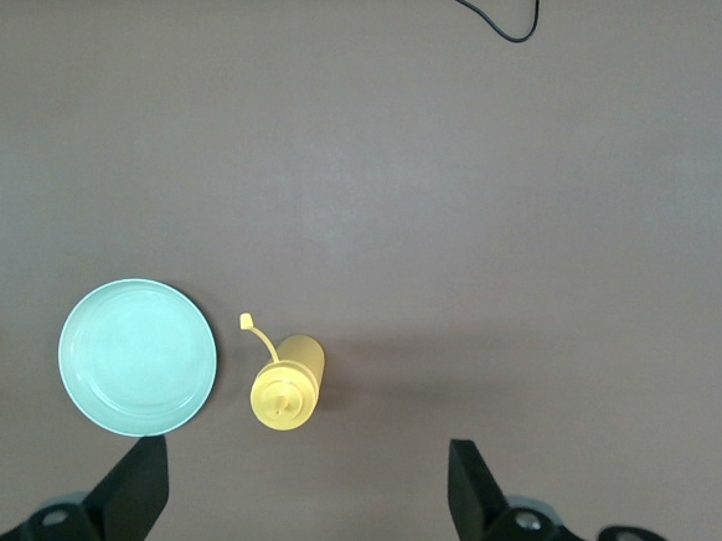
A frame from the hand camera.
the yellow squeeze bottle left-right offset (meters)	0.042 to the left
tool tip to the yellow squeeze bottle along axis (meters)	0.271
